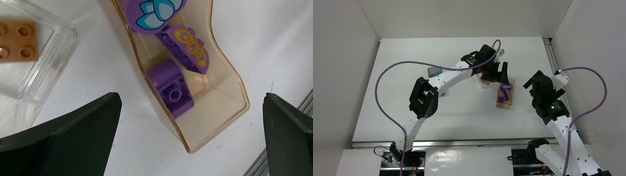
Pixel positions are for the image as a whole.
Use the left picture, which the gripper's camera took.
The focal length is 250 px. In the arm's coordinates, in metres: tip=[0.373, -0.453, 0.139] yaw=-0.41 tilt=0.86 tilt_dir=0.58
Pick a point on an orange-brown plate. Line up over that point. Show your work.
Orange-brown plate: at (12, 40)
Spot straight below the gripper: (124, 68)
Error right in the picture: about -0.086 m
Error up in the picture: about 0.030 m
Picture right, in the arm's axes = (cos(yaw), sin(yaw)) = (cos(-0.41), sin(-0.41)) = (0.917, -0.399)
Picture up, in the arm's axes = (-sin(yaw), cos(yaw)) = (0.399, 0.917)
Move = error right * picture right + error up * picture up = -0.086 * (0.917, -0.399) + 0.030 * (0.399, 0.917) = (-0.067, 0.062) m
Target = tip + move = (0.373, -0.453) + (-0.067, 0.062) = (0.306, -0.391) m
Length of the move = sqrt((-0.067)^2 + 0.062^2) = 0.091 m
Lined up before moving (within 0.02 m)? 0.091 >= 0.02, so no
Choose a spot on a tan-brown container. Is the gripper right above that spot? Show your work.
Tan-brown container: at (224, 107)
Spot straight below the gripper: (124, 68)
Error right in the picture: about 0.089 m
Error up in the picture: about -0.043 m
Picture right, in the arm's axes = (cos(yaw), sin(yaw)) = (cos(-0.41), sin(-0.41)) = (0.917, -0.399)
Picture up, in the arm's axes = (-sin(yaw), cos(yaw)) = (0.399, 0.917)
Move = error right * picture right + error up * picture up = 0.089 * (0.917, -0.399) + (-0.043) * (0.399, 0.917) = (0.064, -0.075) m
Target = tip + move = (0.373, -0.453) + (0.064, -0.075) = (0.437, -0.528) m
Length of the move = sqrt(0.064^2 + (-0.075)^2) = 0.099 m
Lined up (within 0.02 m)? 0.099 >= 0.02, so no
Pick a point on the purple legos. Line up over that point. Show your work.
Purple legos: at (153, 4)
Spot straight below the gripper: (124, 68)
Error right in the picture: about 0.016 m
Error up in the picture: about 0.058 m
Picture right, in the arm's axes = (cos(yaw), sin(yaw)) = (cos(-0.41), sin(-0.41)) = (0.917, -0.399)
Picture up, in the arm's axes = (-sin(yaw), cos(yaw)) = (0.399, 0.917)
Move = error right * picture right + error up * picture up = 0.016 * (0.917, -0.399) + 0.058 * (0.399, 0.917) = (0.038, 0.047) m
Target = tip + move = (0.373, -0.453) + (0.038, 0.047) = (0.411, -0.406) m
Length of the move = sqrt(0.038^2 + 0.047^2) = 0.060 m
Lined up before moving (within 0.02 m)? 0.060 >= 0.02, so no
